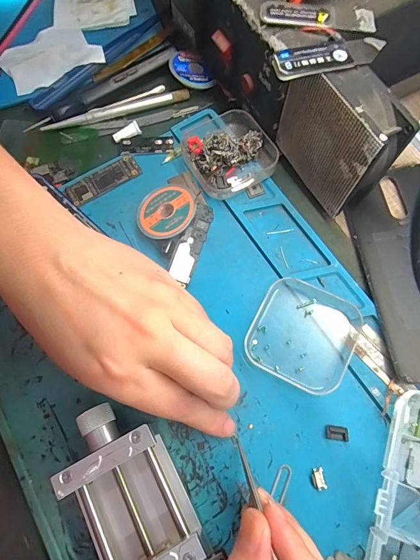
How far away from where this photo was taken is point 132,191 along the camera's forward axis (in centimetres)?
28.2

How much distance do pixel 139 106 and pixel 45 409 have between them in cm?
24.9

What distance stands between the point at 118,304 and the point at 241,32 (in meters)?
0.195

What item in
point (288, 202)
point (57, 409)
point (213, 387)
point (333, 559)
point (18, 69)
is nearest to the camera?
point (213, 387)

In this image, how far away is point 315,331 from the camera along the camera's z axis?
238 mm

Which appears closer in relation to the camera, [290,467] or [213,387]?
[213,387]

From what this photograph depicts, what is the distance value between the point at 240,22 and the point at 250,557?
11.72 inches

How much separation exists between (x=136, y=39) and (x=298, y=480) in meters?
0.373

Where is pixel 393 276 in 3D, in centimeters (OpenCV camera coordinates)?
(12.7, -0.2, 24.6)

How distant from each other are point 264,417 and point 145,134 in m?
0.241

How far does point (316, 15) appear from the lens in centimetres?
21.6

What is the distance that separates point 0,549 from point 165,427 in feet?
0.375

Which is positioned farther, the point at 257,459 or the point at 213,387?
the point at 257,459

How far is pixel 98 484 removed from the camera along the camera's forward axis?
20.7cm

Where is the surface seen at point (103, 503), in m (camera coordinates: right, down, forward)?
(-0.060, 0.127, 0.202)

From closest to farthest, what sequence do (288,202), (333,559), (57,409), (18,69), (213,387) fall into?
(213,387), (333,559), (57,409), (288,202), (18,69)

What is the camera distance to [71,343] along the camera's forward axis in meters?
0.170

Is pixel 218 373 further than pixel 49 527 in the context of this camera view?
No

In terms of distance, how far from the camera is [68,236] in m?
0.186

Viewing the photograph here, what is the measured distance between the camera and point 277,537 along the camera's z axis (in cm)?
16.0

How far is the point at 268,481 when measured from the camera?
0.212 m

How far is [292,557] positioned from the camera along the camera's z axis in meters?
0.152

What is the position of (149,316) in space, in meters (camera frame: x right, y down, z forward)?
(-0.030, 0.018, 0.176)
